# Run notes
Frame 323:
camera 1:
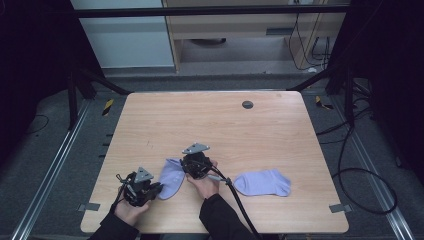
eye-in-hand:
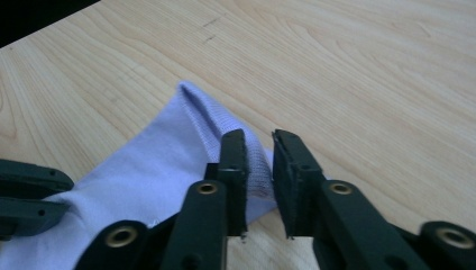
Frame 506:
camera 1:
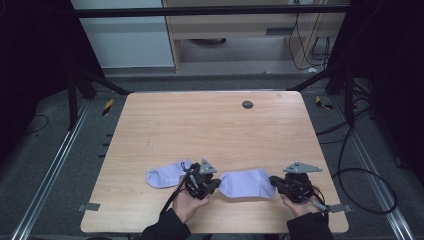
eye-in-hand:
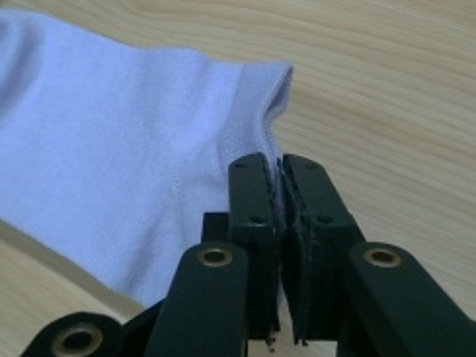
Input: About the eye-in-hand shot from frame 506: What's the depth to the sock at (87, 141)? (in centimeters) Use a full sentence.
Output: The range from the camera to the sock at (87, 141) is 15.9 centimeters.
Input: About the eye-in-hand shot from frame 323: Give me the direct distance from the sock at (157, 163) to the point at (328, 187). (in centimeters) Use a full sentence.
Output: In the real scene, the sock at (157, 163) and the point at (328, 187) are separated by 9.5 centimeters, point to point.
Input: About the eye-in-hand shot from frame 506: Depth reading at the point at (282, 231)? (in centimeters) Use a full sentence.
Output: The photo places the point at (282, 231) at a depth of 9.2 centimeters.
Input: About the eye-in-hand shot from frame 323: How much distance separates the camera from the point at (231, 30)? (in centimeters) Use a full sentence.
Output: The camera is separated from the point at (231, 30) by 23.0 centimeters.
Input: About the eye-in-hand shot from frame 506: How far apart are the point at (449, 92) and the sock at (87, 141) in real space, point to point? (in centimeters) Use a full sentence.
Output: The actual distance between the point at (449, 92) and the sock at (87, 141) is close to 15.4 centimeters.
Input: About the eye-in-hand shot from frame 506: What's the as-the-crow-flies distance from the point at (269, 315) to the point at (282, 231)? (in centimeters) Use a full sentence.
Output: The point at (282, 231) lies at a distance from the point at (269, 315) of about 2.0 centimeters.
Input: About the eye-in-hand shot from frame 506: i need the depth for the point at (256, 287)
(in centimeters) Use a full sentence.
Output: The range from the camera to the point at (256, 287) is 7.7 centimeters.
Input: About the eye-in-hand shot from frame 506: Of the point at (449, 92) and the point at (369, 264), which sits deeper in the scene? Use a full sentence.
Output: Of the two, the point at (449, 92) and the point at (369, 264), the farther is the point at (449, 92).
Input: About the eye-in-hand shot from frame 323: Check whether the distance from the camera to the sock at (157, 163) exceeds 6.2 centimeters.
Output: yes
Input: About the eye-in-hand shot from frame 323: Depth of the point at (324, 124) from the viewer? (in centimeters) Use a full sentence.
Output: The distance between the camera and the point at (324, 124) comes out to 16.0 centimeters.
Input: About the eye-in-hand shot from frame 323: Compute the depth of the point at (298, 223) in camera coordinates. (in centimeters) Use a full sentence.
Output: The point at (298, 223) sits 7.6 centimeters from the camera.
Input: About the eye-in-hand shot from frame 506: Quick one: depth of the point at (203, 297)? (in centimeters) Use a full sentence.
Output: The camera sees the point at (203, 297) at a depth of 6.1 centimeters.
